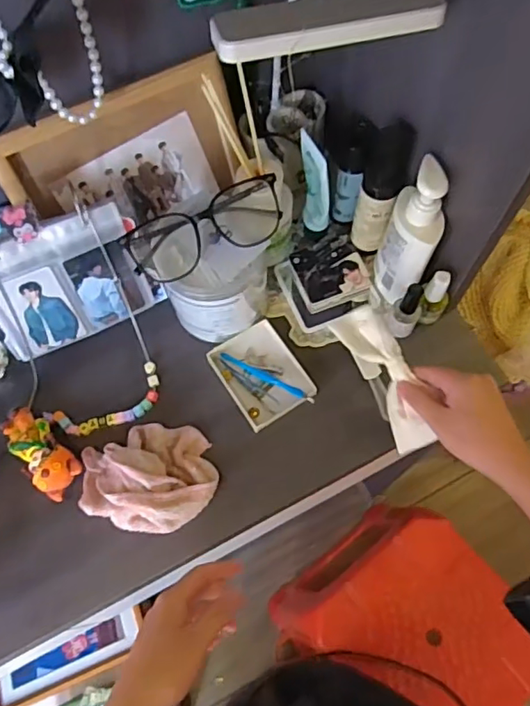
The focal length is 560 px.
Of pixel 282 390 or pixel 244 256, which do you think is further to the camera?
pixel 282 390

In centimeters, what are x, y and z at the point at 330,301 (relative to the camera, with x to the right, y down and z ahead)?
(6.8, -5.4, 58.5)

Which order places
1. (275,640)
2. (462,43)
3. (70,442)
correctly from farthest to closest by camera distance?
1. (275,640)
2. (70,442)
3. (462,43)

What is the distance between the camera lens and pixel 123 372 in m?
0.57

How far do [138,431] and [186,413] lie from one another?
1.94 inches

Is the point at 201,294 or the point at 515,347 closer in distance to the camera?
the point at 201,294

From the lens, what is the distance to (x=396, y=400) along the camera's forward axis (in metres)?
0.49

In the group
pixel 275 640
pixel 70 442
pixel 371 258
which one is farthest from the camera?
pixel 275 640

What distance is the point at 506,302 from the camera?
36.68 inches

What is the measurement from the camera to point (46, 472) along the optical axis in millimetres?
491

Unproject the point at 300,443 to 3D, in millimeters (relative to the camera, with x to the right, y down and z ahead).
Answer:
(35, 90, 551)

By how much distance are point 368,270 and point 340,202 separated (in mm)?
79

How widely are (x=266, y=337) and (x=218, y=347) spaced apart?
4.9cm

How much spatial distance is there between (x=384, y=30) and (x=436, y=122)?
9.8cm

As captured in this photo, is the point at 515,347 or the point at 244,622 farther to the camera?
the point at 244,622

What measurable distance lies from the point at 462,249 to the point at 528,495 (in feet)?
0.70

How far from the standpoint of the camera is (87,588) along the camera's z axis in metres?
0.50

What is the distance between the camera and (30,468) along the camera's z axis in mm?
501

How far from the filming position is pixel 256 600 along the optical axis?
3.752 ft

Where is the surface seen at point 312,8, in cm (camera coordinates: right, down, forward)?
(4.2, -30.2, 48.7)

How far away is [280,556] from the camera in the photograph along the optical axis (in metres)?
1.17

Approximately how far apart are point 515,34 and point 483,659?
2.544 feet

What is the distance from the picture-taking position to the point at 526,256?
0.93 meters
